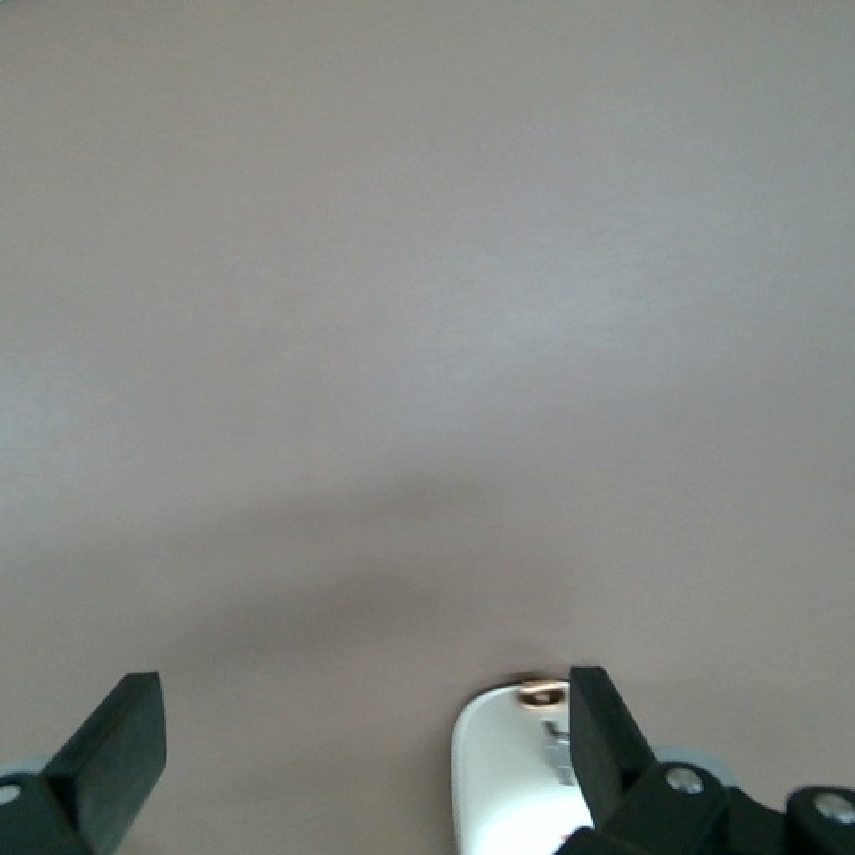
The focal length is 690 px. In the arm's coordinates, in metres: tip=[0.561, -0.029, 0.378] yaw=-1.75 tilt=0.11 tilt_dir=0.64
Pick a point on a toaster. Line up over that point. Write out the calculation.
Toaster: at (512, 775)
Where the gripper would land: (432, 484)
Offset right in the image ≈ 0.053 m
Offset up in the image ≈ -0.170 m
Image right, in the arm's axes = (cos(yaw), sin(yaw)) = (cos(-1.75), sin(-1.75)) = (-0.178, -0.984)
Image up, in the arm's axes = (-sin(yaw), cos(yaw)) = (0.984, -0.178)
Move = offset right × image right + offset up × image up = 0.053 × (-0.178, -0.984) + (-0.170) × (0.984, -0.178) = (-0.177, -0.022) m
Goal = tip + move = (0.561, -0.029) + (-0.177, -0.022) = (0.384, -0.051) m
Distance to move = √((-0.177)² + (-0.022)²) = 0.178 m
Already lined up (within 0.02 m)? 0.178 ≥ 0.02, so no
